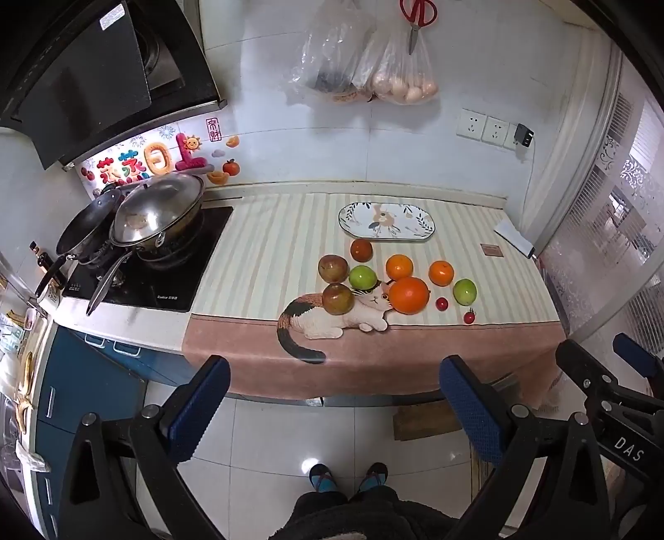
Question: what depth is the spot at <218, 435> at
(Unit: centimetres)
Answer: 96.8 centimetres.

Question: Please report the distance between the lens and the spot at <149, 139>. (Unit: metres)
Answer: 0.623 metres.

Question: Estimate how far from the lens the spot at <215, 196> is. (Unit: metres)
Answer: 0.820 metres.

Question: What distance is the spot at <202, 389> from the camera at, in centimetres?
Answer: 8.6 centimetres.

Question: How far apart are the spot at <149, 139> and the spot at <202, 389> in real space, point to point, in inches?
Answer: 36.6 inches.

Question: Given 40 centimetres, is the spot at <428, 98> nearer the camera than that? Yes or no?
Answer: No.

